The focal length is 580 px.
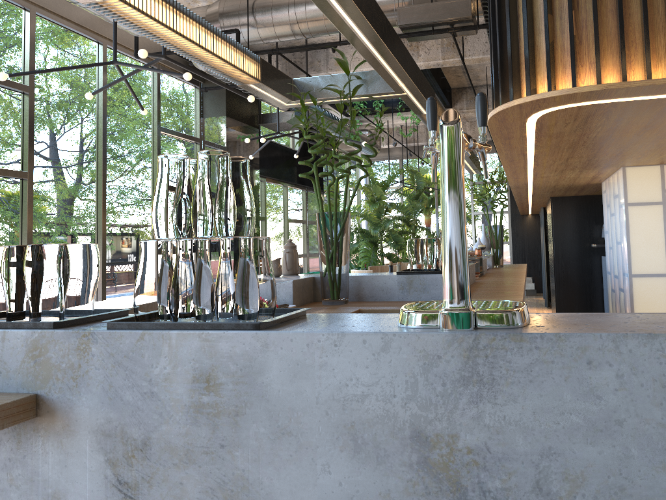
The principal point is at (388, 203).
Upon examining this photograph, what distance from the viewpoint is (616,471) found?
3.52ft

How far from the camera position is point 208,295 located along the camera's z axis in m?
1.38

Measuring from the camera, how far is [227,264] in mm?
1333

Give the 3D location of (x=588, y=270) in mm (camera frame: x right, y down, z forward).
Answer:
(3043, 1009, 8743)

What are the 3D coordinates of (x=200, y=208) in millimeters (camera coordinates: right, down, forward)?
(-439, 11, 1353)

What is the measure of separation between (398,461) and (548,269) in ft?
38.1

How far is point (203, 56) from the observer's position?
280 cm

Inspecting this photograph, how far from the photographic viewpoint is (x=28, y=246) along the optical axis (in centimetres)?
146

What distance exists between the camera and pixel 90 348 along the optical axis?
1359 millimetres

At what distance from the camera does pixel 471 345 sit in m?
1.15

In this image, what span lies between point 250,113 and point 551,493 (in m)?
8.50

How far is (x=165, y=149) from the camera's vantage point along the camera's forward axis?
7.55 meters

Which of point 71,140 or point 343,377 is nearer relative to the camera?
point 343,377

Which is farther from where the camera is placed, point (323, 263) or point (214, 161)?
point (323, 263)

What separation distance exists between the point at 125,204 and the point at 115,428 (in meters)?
5.97

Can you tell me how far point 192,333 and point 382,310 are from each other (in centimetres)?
173

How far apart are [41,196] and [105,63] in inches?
75.3

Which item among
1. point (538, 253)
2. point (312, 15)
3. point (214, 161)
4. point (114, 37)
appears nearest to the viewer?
point (214, 161)

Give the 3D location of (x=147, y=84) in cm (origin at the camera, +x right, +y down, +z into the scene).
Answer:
(-302, -150, 724)

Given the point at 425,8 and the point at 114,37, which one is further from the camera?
the point at 425,8

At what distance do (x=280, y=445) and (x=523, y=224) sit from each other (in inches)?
561

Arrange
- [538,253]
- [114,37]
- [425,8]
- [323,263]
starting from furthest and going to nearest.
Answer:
[538,253] → [425,8] → [114,37] → [323,263]

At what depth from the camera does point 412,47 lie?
8.40 metres
